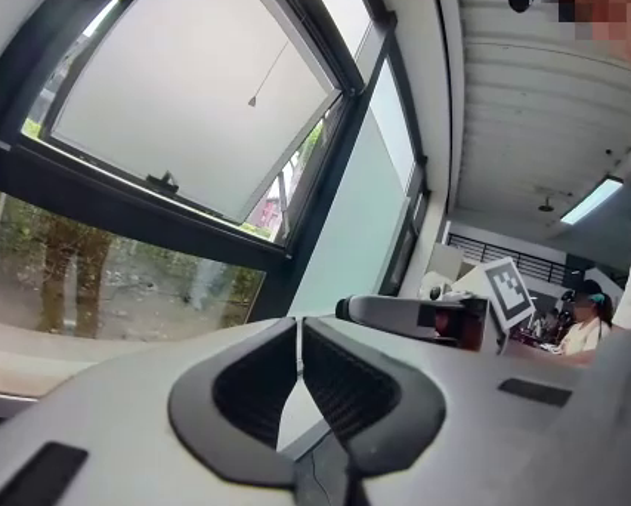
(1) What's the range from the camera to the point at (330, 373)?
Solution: 92 millimetres
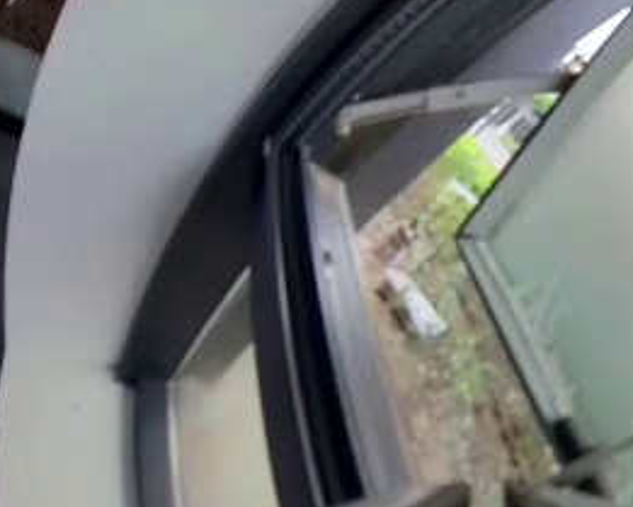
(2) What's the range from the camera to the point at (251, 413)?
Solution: 946 millimetres
